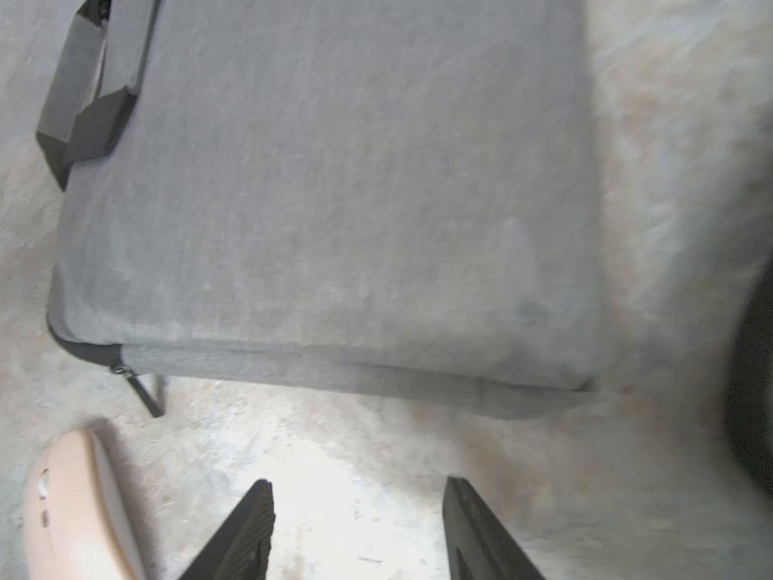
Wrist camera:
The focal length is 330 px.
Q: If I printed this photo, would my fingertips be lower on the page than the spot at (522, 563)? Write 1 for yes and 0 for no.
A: 0
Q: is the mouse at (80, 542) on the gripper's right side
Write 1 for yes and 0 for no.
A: 0
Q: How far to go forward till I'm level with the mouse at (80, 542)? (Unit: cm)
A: about 3.5 cm
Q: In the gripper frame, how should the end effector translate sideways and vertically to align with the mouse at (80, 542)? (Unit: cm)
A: left by 15.1 cm and down by 9.7 cm
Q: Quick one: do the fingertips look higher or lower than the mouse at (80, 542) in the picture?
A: higher
